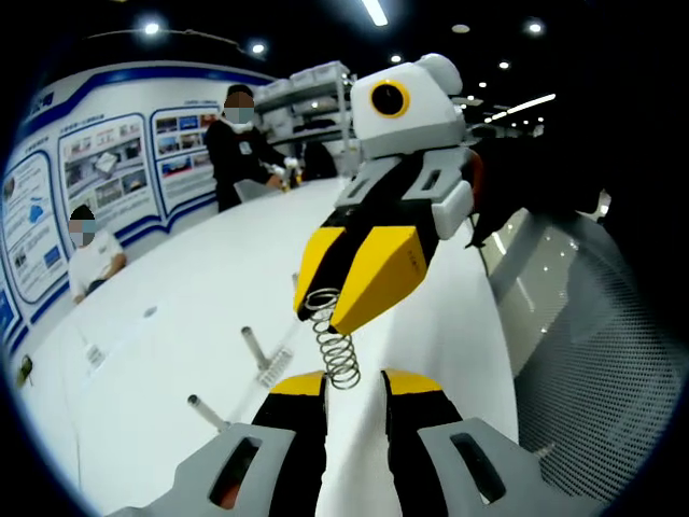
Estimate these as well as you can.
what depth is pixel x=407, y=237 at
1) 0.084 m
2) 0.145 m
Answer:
1
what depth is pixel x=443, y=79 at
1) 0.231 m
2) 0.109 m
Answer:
2
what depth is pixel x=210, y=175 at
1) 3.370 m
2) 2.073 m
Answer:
2
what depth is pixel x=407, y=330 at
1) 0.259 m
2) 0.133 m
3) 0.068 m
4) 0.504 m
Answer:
1
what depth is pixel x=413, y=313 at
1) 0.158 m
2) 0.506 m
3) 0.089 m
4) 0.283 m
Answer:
4
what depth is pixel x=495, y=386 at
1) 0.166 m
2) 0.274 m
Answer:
1
